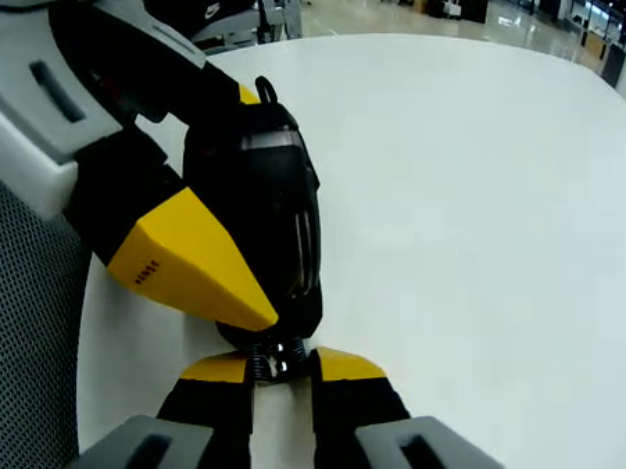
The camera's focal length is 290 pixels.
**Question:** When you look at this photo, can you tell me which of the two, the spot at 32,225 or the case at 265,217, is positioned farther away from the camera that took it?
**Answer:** spot at 32,225

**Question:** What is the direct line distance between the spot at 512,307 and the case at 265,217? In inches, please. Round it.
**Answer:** 6

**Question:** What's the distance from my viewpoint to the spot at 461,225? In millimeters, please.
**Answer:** 171

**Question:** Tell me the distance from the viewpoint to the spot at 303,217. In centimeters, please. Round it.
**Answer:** 9

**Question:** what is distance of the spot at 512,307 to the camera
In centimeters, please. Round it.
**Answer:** 14

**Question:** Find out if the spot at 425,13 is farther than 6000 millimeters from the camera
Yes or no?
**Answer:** no

